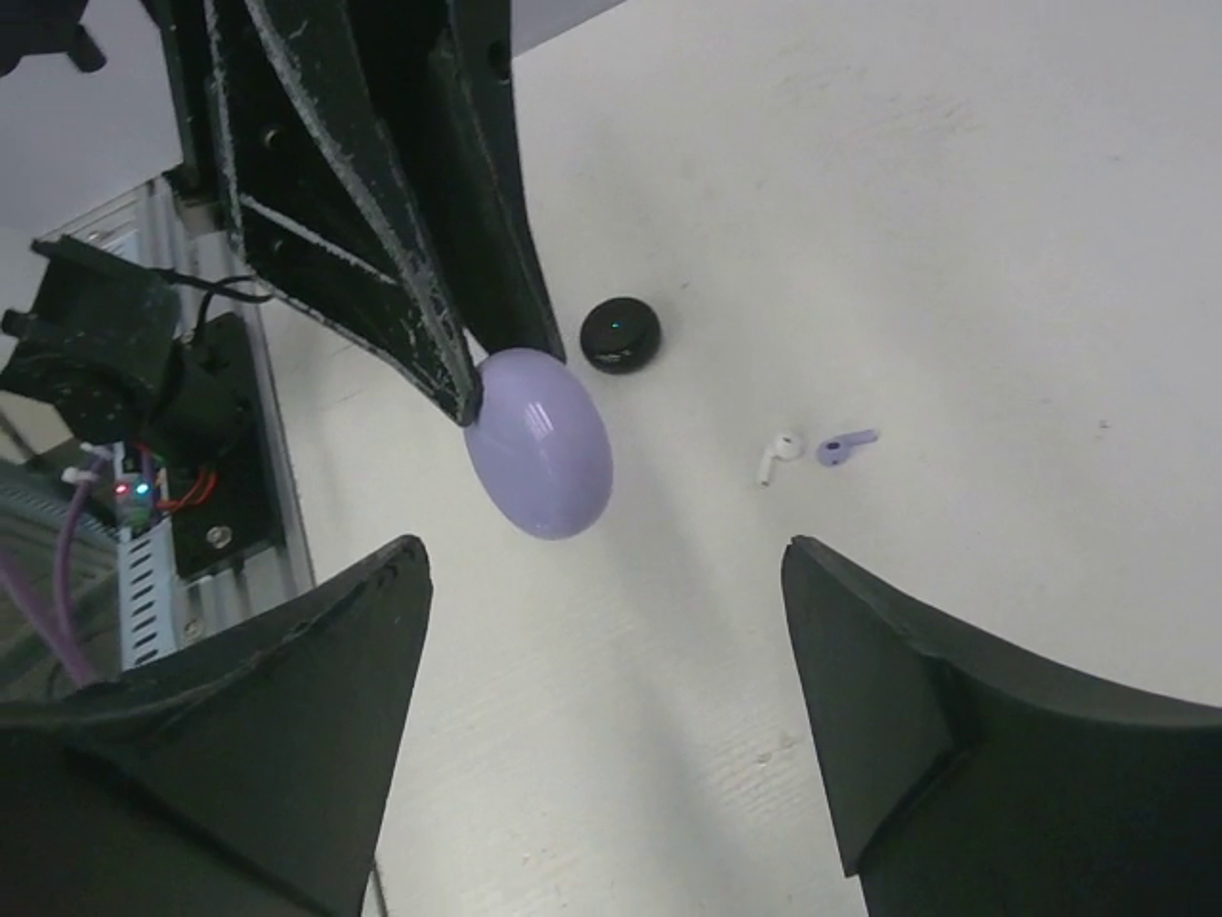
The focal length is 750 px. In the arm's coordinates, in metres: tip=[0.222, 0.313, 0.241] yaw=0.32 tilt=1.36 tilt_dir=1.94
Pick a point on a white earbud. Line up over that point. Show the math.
White earbud: pixel (787, 447)
Going straight down, the gripper lands at: (730, 718)
Gap right in the image: about 0.040 m
Gap up in the image: about 0.133 m
Image right, in the arm's axes = (cos(yaw), sin(yaw)) = (cos(0.32), sin(0.32)) = (0.949, 0.315)
Image up, in the arm's axes = (-sin(yaw), cos(yaw)) = (-0.315, 0.949)
Move = gap right * image right + gap up * image up = 0.040 * (0.949, 0.315) + 0.133 * (-0.315, 0.949) = (-0.004, 0.139) m
Target = tip + move = (0.222, 0.313) + (-0.004, 0.139) = (0.218, 0.452) m
Distance to move = sqrt((-0.004)^2 + 0.139^2) = 0.139 m
Lined up to begin with (within 0.02 m)? 0.139 >= 0.02, so no
